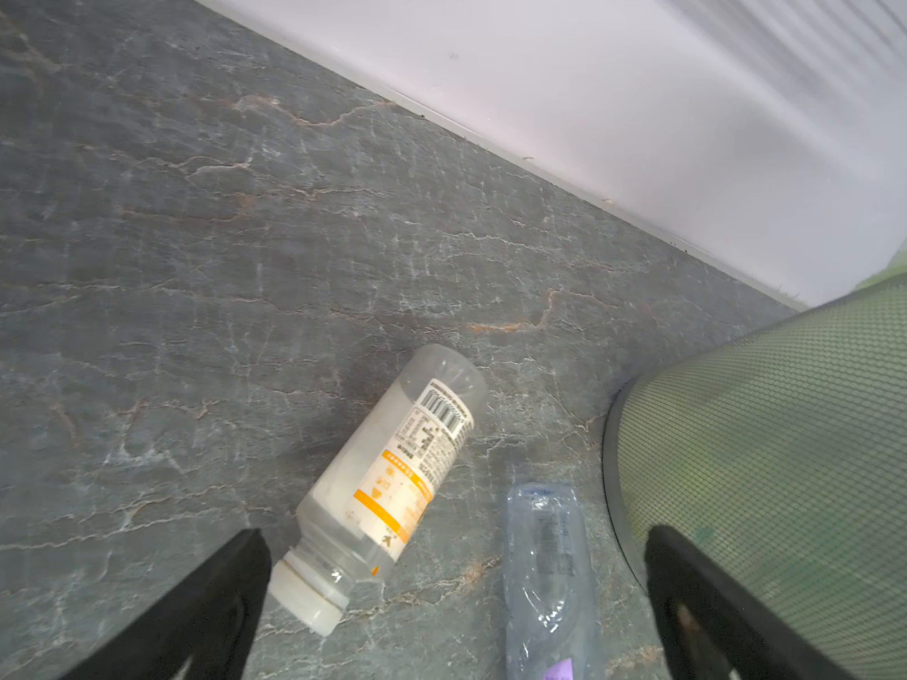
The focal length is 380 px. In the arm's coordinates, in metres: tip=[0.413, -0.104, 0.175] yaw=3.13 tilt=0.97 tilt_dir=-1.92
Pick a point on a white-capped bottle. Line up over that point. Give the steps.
White-capped bottle: pixel (360, 511)
Going straight down, the gripper lands at: (346, 540)
Gap right in the picture ≈ 0.005 m
Gap up in the picture ≈ 0.011 m
Picture right, in the arm's axes = (cos(yaw), sin(yaw)) = (cos(3.13), sin(3.13)) = (-1.000, 0.012)
Picture up, in the arm's axes = (-sin(yaw), cos(yaw)) = (-0.012, -1.000)
Move = gap right * picture right + gap up * picture up = 0.005 * (-1.000, 0.012) + 0.011 * (-0.012, -1.000) = (-0.005, -0.011) m
Goal = tip + move = (0.413, -0.104) + (-0.005, -0.011) = (0.408, -0.115) m
Length of the move = sqrt((-0.005)^2 + (-0.011)^2) = 0.012 m
Lined up before the move (within 0.02 m)? 0.012 < 0.02, so yes
